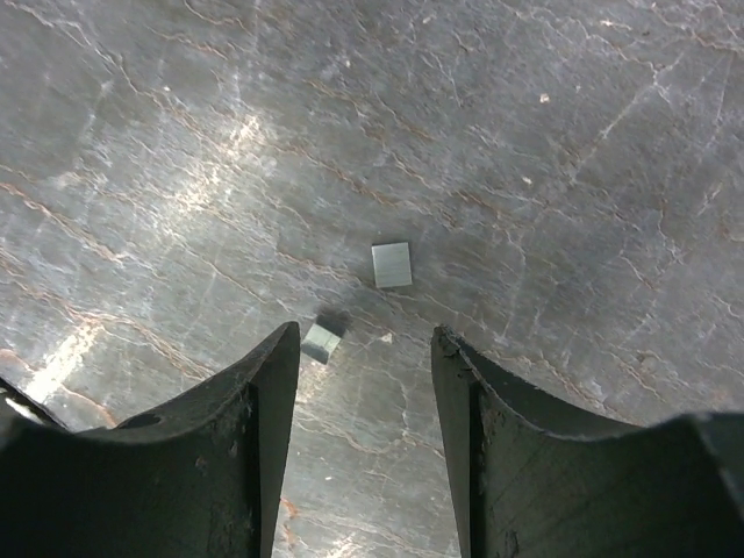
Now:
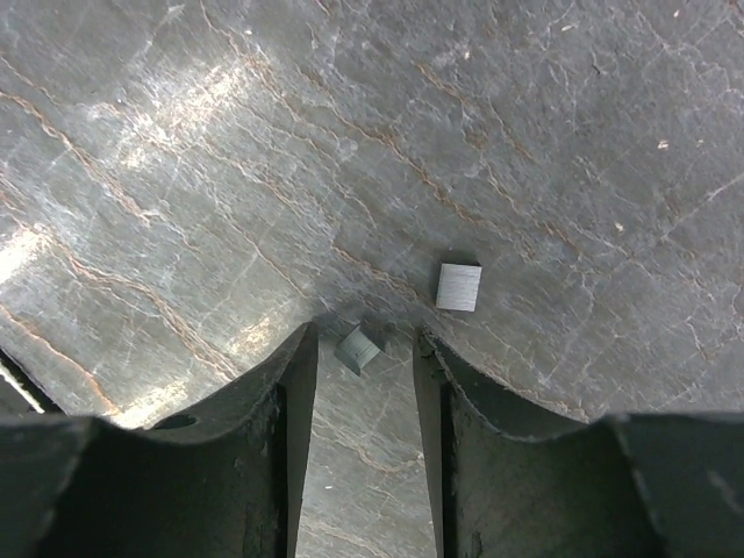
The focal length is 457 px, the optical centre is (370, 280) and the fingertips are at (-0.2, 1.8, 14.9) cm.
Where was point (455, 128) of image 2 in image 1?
[354, 127]
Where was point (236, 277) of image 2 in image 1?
[203, 296]
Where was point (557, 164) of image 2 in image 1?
[453, 137]
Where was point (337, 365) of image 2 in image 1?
[306, 359]
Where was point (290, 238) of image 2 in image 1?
[239, 253]
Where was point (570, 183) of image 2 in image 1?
[469, 151]
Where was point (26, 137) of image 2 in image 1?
[14, 214]
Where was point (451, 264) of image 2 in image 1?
[380, 245]
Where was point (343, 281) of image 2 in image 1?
[293, 282]
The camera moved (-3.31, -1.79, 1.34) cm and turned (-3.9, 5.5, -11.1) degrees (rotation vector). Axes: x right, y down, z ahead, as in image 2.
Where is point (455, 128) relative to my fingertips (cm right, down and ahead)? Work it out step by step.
Same point in image 1: (354, 127)
Lens distortion: small
Corrected for the turn = (354, 127) rotated by (3.9, -5.5, 11.1) degrees = (343, 86)
Parallax in x = 343 - 455 = -112 px
Pixels from centre = 343 - 370 = -27 px
Depth = (focal length * move right - pixels from centre * move ahead) / parallax = (457 * (-3.31) - (-27) * 1.34) / (-112) = (-1512.67 - (-36.18)) / (-112) = -1476.49 / (-112) = 13.2 cm
Right of the camera = (x - centre x) * depth / focal length = (455 - 370) * 13.2 / 457 = 2.5 cm
Down from the camera = (y - centre y) * depth / focal length = (128 - 280) * 13.2 / 457 = -4.4 cm
Offset = (right, down, depth) - fingertips = (2.5, -4.4, 13.2) - (-0.2, 1.8, 14.9) = (2.7, -6.2, -1.7) cm
Between the fingers? no
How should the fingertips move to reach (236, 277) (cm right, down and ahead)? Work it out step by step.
Same point in image 1: (203, 296)
Lens distortion: small
Corrected for the turn = (203, 296) rotated by (3.9, -5.5, 11.1) degrees = (154, 227)
Parallax in x = 154 - 236 = -82 px
Pixels from centre = 154 - 370 = -216 px
Depth = (focal length * move right - pixels from centre * move ahead) / parallax = (457 * (-3.31) - (-216) * 1.34) / (-82) = (-1512.67 - (-289.44)) / (-82) = -1223.23 / (-82) = 14.9 cm
Right of the camera = (x - centre x) * depth / focal length = (236 - 370) * 14.9 / 457 = -4.4 cm
Down from the camera = (y - centre y) * depth / focal length = (277 - 280) * 14.9 / 457 = -0.1 cm
Offset = (right, down, depth) - fingertips = (-4.4, -0.1, 14.9) - (-0.2, 1.8, 14.9) = (-4.2, -1.9, 0.0) cm
Between the fingers? maybe
